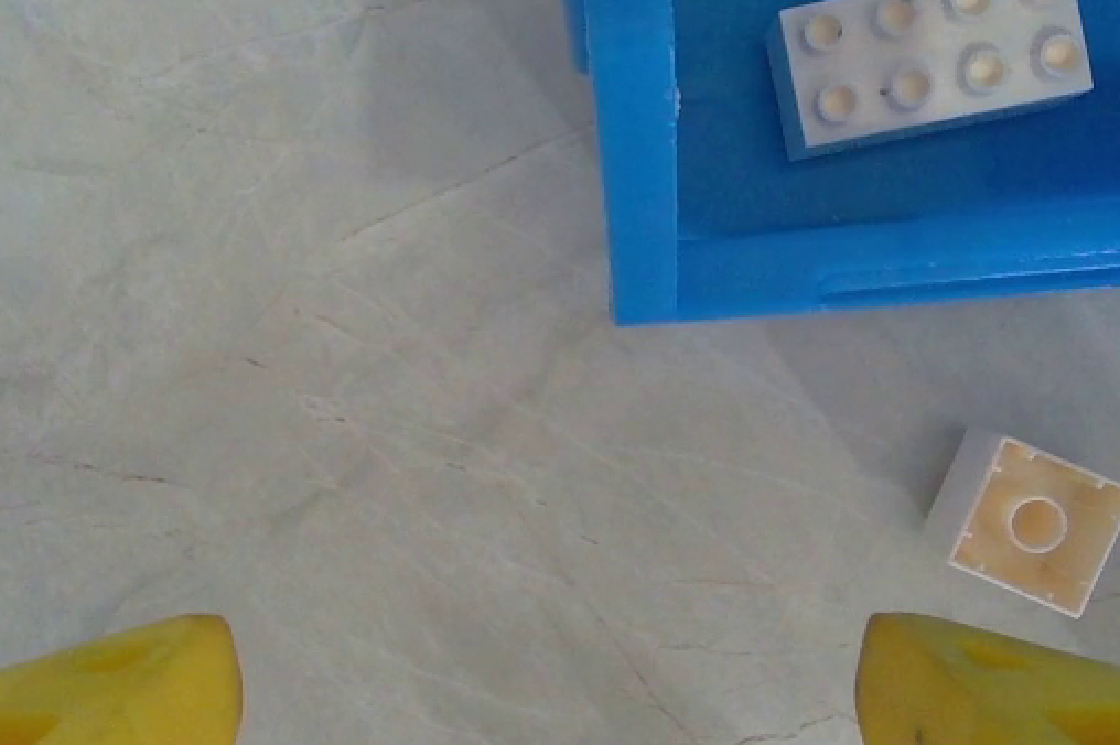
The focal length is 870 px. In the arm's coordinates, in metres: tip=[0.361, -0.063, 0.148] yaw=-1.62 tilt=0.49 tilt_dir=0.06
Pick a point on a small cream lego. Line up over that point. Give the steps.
Small cream lego: at (1032, 521)
Going straight down, the gripper lands at: (572, 491)
Offset right in the image ≈ 0.103 m
Offset up in the image ≈ -0.004 m
Image right, in the arm's axes = (cos(yaw), sin(yaw)) = (cos(-1.62), sin(-1.62)) = (-0.049, -0.999)
Image up, in the arm's axes = (-sin(yaw), cos(yaw)) = (0.999, -0.049)
Move = offset right · image right + offset up · image up = 0.103 · (-0.049, -0.999) + (-0.004) · (0.999, -0.049) = (-0.009, -0.103) m
Target = tip + move = (0.361, -0.063) + (-0.009, -0.103) = (0.352, -0.166) m
Length of the move = √((-0.009)² + (-0.103)²) = 0.103 m
Lined up to begin with (within 0.02 m)? 0.103 ≥ 0.02, so no
